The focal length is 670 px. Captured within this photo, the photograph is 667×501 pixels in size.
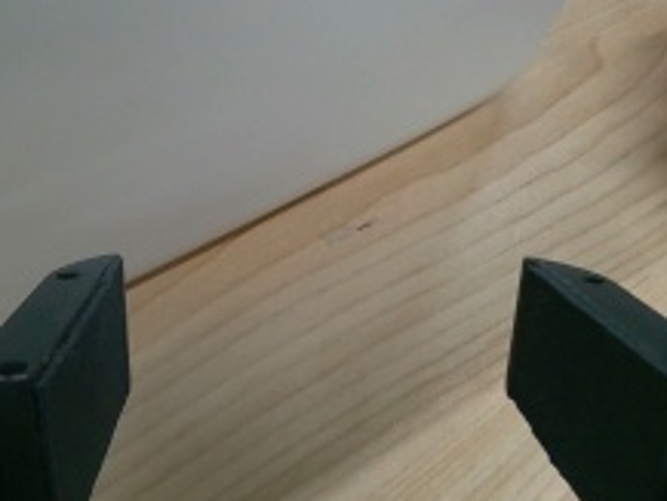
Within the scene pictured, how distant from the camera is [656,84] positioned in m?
0.274

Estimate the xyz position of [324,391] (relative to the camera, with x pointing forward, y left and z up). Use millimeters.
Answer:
(184, 3, -39)

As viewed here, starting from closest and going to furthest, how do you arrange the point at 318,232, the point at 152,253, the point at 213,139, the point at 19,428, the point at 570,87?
the point at 19,428 < the point at 213,139 < the point at 152,253 < the point at 318,232 < the point at 570,87

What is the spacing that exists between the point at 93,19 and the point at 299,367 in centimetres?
11.0

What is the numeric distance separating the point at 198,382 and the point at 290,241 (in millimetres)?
54

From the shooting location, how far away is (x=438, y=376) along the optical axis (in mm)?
192

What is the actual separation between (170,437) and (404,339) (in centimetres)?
7.2

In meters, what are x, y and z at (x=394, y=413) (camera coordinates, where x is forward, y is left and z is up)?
(0.184, -0.016, -0.044)

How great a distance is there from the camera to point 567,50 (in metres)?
0.277

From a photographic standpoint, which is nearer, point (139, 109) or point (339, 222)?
point (139, 109)

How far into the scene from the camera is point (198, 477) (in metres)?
0.166

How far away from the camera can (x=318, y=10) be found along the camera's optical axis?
0.145 meters

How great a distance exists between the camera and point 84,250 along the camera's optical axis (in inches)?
6.25

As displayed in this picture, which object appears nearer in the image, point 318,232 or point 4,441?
point 4,441

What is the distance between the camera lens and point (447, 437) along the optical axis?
0.600 ft

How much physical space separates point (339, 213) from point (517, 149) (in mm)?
72

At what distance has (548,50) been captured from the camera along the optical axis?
0.276 meters

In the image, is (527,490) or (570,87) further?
(570,87)

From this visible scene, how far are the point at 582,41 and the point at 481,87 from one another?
7.9cm

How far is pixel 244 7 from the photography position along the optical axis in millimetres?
130

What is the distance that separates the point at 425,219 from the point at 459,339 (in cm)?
4.2

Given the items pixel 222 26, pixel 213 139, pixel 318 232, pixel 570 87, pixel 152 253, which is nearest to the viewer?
pixel 222 26

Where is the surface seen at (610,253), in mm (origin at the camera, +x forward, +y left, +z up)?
(226, -88, -1)
